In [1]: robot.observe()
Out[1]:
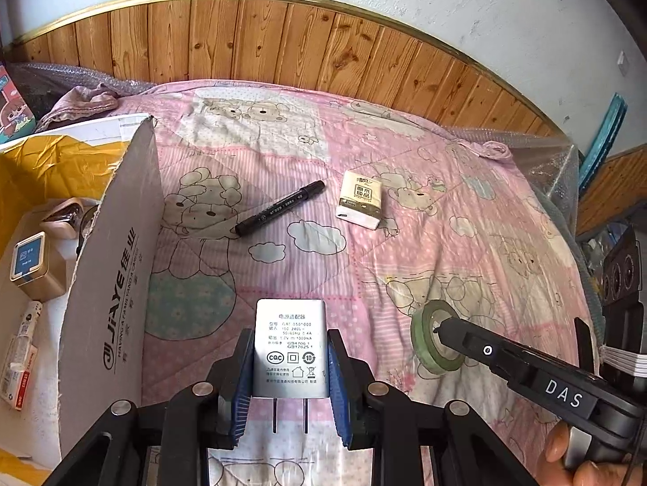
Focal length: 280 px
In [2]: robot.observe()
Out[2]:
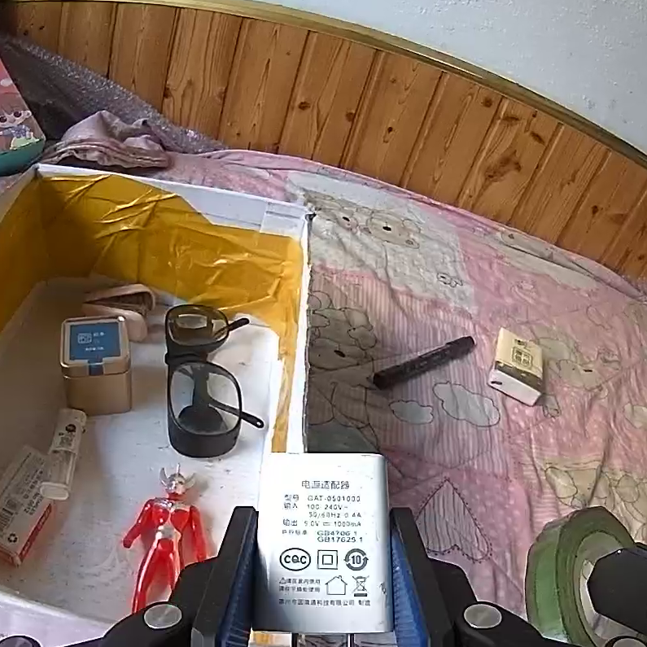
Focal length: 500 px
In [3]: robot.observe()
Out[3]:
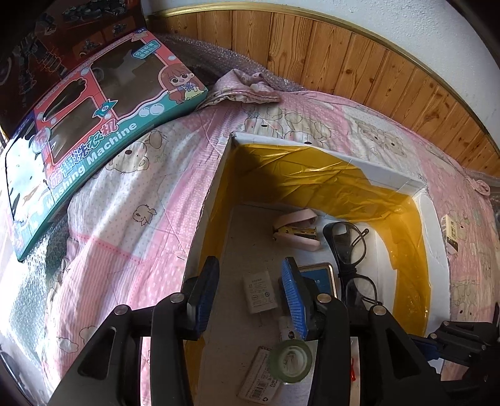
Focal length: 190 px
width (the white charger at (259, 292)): 3.0 cm.
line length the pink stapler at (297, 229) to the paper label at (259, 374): 17.5 cm.
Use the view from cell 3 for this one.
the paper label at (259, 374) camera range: 14.9 cm.
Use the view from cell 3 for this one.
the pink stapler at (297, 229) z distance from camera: 22.5 cm.
